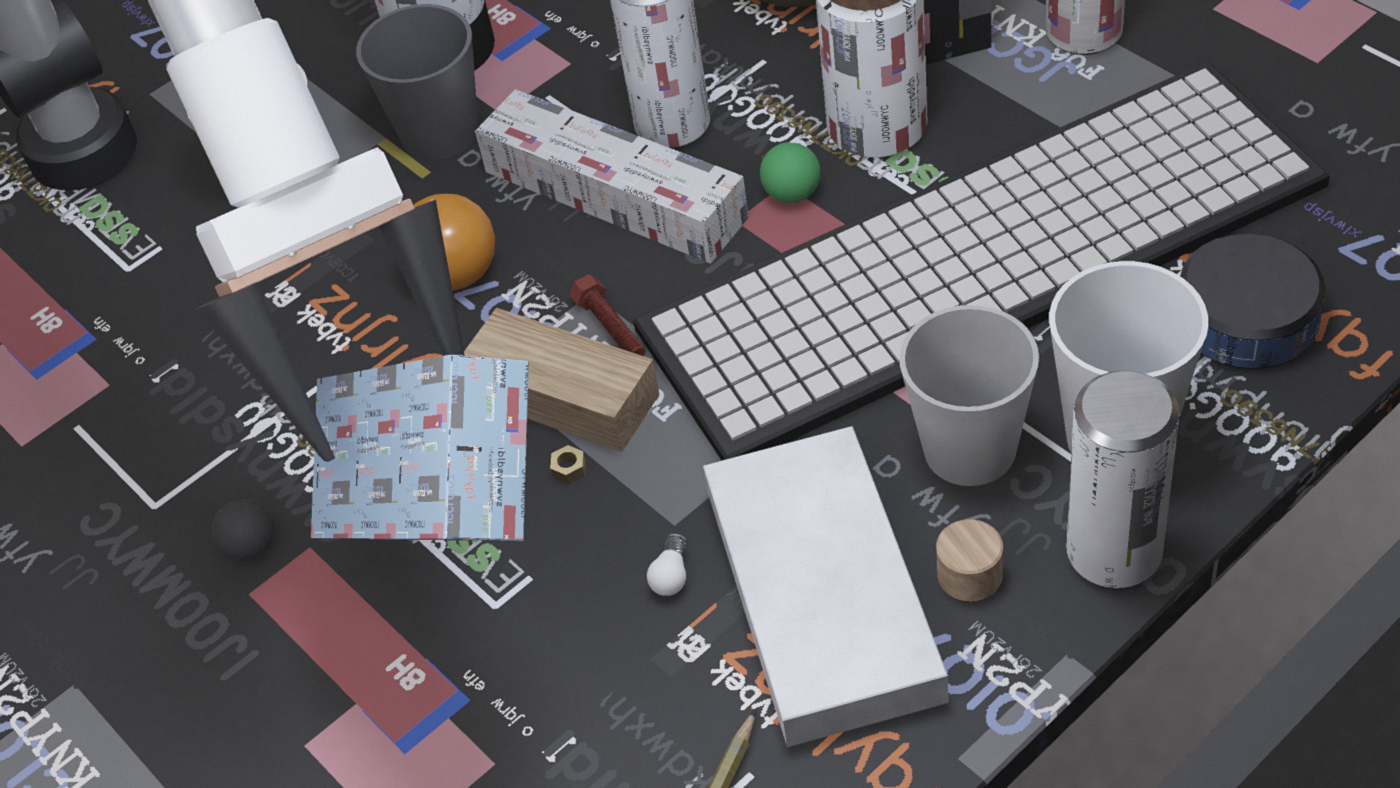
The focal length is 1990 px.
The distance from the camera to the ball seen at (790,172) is 1.294 m.
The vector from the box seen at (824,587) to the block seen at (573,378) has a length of 0.215 m.
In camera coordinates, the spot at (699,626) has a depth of 1.124 m.
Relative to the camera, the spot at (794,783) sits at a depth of 1.056 m.
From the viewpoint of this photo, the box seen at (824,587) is 1.096 m away.
